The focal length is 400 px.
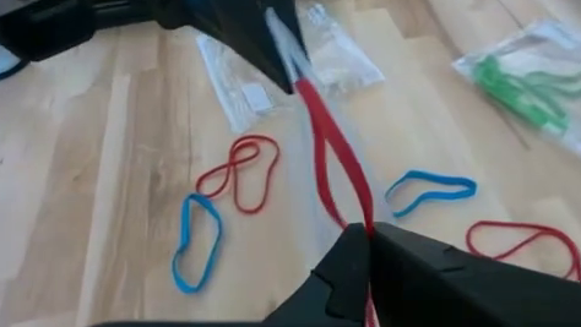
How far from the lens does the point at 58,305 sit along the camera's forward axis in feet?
0.916

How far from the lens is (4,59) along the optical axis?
0.444m

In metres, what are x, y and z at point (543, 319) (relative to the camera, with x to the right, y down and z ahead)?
(0.030, 0.018, 0.043)

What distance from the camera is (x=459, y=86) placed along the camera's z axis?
1.204ft

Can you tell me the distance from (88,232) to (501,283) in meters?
0.318

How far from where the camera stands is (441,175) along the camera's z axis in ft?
1.001

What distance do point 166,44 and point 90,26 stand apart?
296 mm

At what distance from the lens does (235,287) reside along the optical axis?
0.271m

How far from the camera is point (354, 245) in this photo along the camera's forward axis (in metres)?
0.086

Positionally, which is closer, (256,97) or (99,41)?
(256,97)

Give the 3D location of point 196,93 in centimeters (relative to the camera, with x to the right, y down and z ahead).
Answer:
(-9.1, -6.8, 40.0)

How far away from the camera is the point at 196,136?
0.364 metres

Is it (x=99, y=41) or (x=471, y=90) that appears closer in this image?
(x=471, y=90)

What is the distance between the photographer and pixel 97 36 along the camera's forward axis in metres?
0.483

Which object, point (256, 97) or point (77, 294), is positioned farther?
point (256, 97)

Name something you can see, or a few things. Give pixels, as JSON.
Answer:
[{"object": "red rubber band", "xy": [327, 148]}]

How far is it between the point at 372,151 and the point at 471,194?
0.282 ft

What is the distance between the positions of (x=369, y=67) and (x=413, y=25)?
0.298ft
